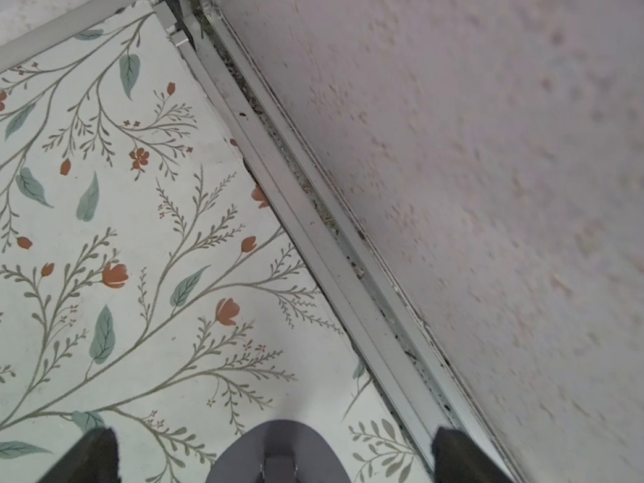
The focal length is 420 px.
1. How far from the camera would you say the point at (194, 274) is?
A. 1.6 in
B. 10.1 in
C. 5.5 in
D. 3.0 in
B
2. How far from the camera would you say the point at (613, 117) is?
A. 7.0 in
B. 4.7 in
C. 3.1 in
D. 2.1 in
B
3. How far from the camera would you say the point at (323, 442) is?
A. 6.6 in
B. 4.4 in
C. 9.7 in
C
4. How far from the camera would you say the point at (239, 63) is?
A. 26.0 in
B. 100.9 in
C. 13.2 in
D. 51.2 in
C
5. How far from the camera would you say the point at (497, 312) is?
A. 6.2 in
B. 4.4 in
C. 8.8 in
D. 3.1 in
C
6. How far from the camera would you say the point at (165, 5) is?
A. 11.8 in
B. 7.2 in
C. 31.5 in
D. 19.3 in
A
